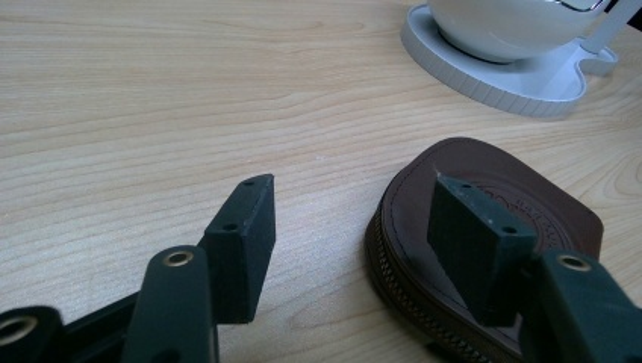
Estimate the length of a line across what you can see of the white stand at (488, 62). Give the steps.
Real size ≈ 16.6 cm
Edges: (403, 45), (584, 83)
Size in the image = √((584 − 403)² + (83 − 45)²) = 185 px
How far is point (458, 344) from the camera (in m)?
0.107
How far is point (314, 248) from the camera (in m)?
0.140
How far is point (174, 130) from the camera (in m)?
0.166
